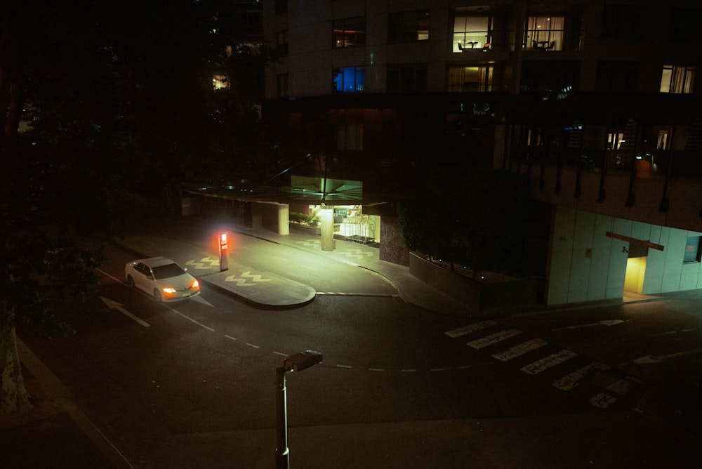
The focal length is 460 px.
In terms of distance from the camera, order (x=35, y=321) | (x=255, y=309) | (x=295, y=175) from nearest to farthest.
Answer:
(x=35, y=321) → (x=255, y=309) → (x=295, y=175)

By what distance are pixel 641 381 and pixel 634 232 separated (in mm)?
9208

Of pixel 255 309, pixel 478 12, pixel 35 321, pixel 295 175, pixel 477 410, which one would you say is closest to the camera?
pixel 35 321

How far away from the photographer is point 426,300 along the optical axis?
19.4 m

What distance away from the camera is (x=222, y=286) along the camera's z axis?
19.8m

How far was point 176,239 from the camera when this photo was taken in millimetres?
29562

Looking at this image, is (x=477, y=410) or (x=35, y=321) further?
(x=477, y=410)

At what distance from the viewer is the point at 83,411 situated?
35.0ft

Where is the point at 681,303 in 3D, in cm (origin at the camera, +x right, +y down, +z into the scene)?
(1429, 299, 1973)

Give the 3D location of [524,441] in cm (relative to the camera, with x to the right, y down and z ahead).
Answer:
(387, 461, 1019)

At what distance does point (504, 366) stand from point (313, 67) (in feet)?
80.5

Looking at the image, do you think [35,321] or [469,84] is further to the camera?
[469,84]

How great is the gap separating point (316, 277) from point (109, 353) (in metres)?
10.3

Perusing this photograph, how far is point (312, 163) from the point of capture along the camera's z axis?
31.0 m

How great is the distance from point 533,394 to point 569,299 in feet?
28.3

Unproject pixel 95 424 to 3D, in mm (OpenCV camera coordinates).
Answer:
(-5665, 4216, 10148)

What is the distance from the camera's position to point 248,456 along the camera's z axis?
935 centimetres

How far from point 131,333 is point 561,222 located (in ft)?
54.7

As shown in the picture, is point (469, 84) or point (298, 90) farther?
point (298, 90)

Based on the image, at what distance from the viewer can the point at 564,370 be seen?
44.3 feet

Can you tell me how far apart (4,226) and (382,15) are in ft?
79.9

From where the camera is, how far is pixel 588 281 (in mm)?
19609

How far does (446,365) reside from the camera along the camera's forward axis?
13656mm
